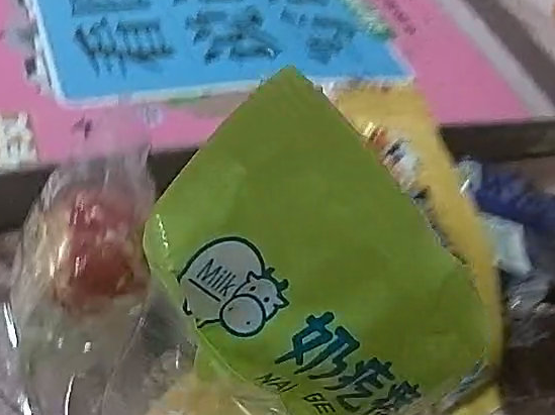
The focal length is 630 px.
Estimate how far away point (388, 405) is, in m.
0.110
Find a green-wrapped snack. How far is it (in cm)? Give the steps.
Location: (307, 272)
Endpoints: (211, 355), (406, 195)
Span in the image = √((406 − 211)² + (355 − 195)²) = 252 px
Real span ≈ 4.2 cm
Depth = focal length × real span ÷ span in the image = 630 × 4.2 ÷ 252 = 10.5 cm
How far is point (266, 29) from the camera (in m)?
0.271
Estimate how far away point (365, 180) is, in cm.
9.1
